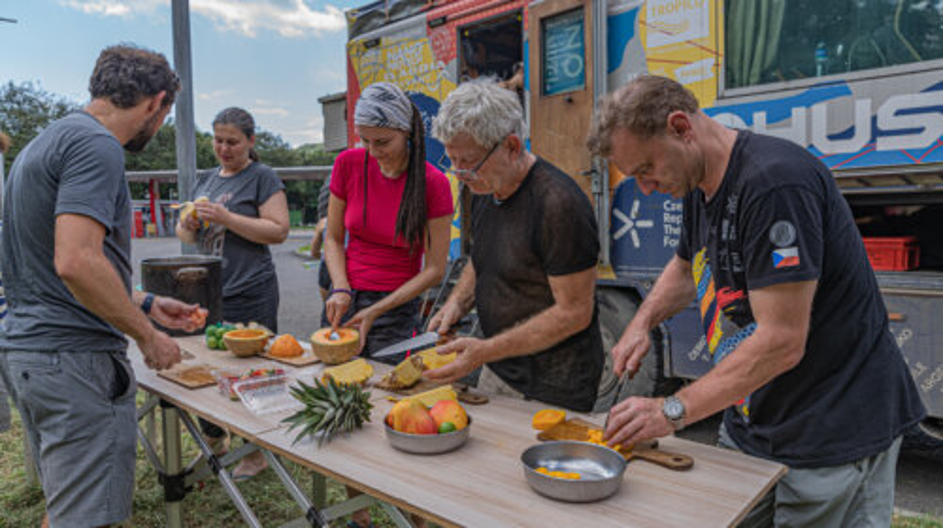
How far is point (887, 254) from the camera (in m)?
3.188
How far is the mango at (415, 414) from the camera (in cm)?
173.3
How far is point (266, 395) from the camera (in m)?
2.219
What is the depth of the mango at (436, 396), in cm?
210.5
